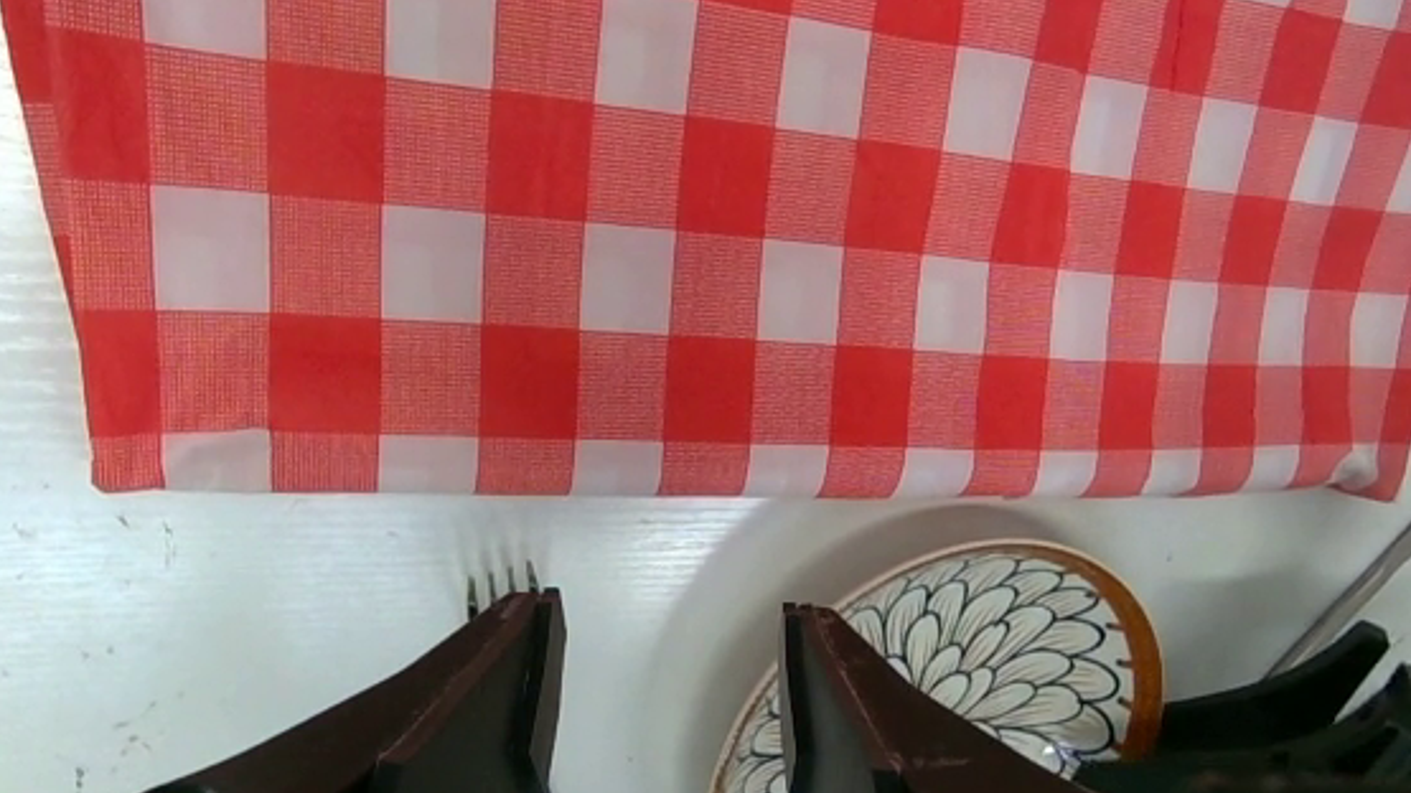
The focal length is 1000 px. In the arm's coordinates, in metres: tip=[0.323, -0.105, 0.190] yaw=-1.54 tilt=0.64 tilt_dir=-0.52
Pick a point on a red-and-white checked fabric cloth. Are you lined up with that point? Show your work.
Red-and-white checked fabric cloth: at (791, 194)
Going straight down, the gripper lands at: (484, 389)
Gap right in the image ≈ 0.099 m
Gap up in the image ≈ 0.053 m
Image right, in the arm's axes = (cos(yaw), sin(yaw)) = (cos(-1.54), sin(-1.54)) = (0.031, -1.000)
Image up, in the arm's axes = (-sin(yaw), cos(yaw)) = (1.000, 0.031)
Move = gap right * image right + gap up * image up = 0.099 * (0.031, -1.000) + 0.053 * (1.000, 0.031) = (0.056, -0.097) m
Goal = tip + move = (0.323, -0.105) + (0.056, -0.097) = (0.379, -0.202) m
Length of the move = sqrt(0.056^2 + (-0.097)^2) = 0.112 m
Lined up (within 0.02 m)? 0.112 >= 0.02, so no
